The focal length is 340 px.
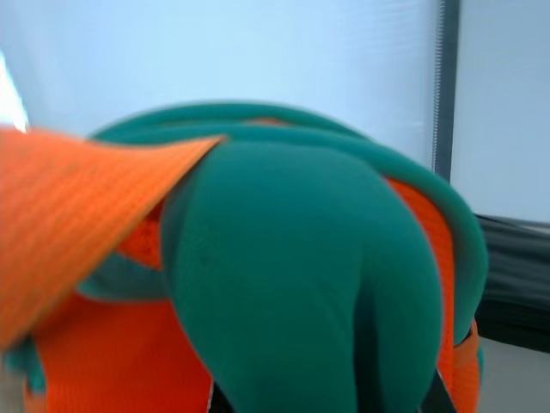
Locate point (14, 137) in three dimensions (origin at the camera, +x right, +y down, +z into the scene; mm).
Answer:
(-55, -15, 72)

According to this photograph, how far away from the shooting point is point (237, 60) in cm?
73.9

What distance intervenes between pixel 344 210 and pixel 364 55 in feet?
2.219

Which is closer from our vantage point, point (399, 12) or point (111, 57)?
point (399, 12)

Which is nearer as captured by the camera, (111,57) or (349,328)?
(349,328)

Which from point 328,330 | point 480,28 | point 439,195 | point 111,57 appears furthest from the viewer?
point 111,57

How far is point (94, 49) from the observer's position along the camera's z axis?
85.8 cm

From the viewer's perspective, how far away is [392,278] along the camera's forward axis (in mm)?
66

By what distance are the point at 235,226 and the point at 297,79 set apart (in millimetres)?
709

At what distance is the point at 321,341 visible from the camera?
0.061m

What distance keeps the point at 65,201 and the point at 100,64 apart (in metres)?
0.976

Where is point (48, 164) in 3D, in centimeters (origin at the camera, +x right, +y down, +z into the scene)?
(-4.3, -0.8, 6.5)

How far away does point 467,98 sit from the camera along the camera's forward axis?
607mm

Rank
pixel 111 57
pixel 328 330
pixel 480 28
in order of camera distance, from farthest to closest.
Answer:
pixel 111 57 → pixel 480 28 → pixel 328 330

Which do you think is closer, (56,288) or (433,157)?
(56,288)

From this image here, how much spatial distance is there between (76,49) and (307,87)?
628 mm

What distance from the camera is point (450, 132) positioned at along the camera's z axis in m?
0.641

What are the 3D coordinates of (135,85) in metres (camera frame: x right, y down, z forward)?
(-0.345, -0.309, 0.861)

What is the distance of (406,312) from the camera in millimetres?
65

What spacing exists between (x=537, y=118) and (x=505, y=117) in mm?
45

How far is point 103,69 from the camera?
875mm

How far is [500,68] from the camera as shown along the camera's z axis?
56.5 cm

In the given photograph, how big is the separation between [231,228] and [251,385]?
2.8 centimetres
